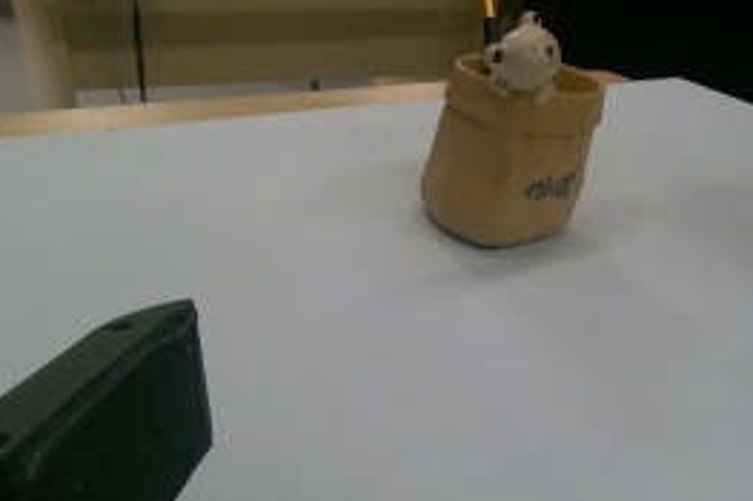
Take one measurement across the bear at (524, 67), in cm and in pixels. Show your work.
Physical span ≈ 3.1 cm
Edges: (497, 93), (554, 41)
Apparent span = sqrt((554 - 497)^2 + (93 - 41)^2) = 77 px
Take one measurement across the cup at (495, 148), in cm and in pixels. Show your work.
Physical span ≈ 7.5 cm
Edges: (437, 132), (583, 172)
Apparent span = sqrt((583 - 437)^2 + (172 - 132)^2) = 151 px
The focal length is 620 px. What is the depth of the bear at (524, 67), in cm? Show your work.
Distance from the camera = focal length * physical span / apparent span = 620 * 3.1 / 77 = 25.0 cm
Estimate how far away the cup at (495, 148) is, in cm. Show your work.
Distance from the camera = focal length * physical span / apparent span = 620 * 7.5 / 151 = 30.8 cm
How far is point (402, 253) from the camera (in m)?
0.295
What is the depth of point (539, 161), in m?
0.287
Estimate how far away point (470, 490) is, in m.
0.187
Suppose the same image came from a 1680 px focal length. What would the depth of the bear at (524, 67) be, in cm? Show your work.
Distance from the camera = focal length * physical span / apparent span = 1680 * 3.1 / 77 = 67.6 cm
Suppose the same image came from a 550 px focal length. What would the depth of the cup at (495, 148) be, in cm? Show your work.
Distance from the camera = focal length * physical span / apparent span = 550 * 7.5 / 151 = 27.3 cm
